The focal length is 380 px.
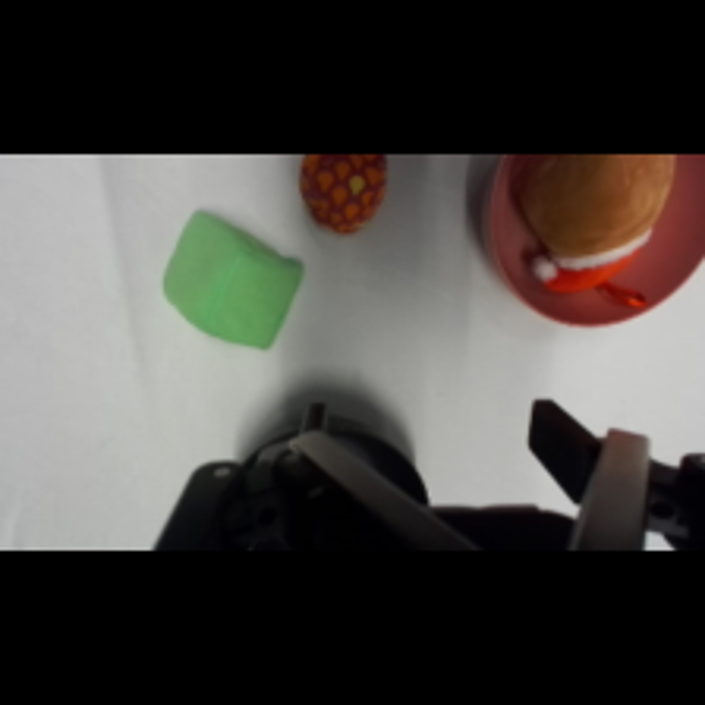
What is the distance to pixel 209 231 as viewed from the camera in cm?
29.4

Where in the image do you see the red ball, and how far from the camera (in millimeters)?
[344, 187], 263 millimeters

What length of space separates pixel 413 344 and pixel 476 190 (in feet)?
0.462

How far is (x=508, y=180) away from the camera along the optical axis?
30.7cm

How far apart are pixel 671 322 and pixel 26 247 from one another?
0.571 meters

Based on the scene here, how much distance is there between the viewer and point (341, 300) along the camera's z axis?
336 millimetres

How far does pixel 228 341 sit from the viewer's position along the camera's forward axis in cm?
31.3

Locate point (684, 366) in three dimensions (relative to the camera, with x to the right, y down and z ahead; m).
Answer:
(0.323, 0.009, 0.372)

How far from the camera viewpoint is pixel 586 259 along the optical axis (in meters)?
0.286

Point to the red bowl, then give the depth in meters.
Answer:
(536,281), 0.326 meters

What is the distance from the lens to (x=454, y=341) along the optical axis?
352 mm

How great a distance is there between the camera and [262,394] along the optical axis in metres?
0.355

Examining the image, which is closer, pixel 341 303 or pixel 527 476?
pixel 341 303

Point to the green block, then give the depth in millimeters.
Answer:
[234, 278], 285 millimeters

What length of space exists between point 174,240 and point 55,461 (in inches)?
9.46

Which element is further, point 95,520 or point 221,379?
point 95,520

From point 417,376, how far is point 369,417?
60 mm

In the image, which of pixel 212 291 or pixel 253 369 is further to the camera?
pixel 253 369

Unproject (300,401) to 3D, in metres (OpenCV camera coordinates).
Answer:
(-0.050, 0.042, 0.359)

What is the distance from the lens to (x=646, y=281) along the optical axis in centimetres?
30.1
